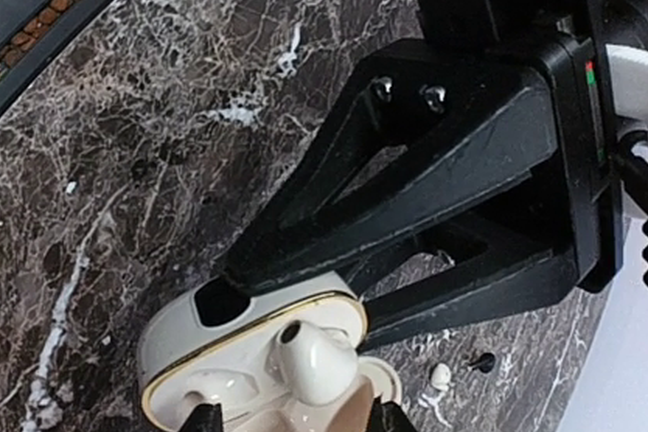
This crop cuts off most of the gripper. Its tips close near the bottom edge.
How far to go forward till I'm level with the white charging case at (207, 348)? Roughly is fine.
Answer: 14mm
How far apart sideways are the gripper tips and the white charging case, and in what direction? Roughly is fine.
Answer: Left by 18mm
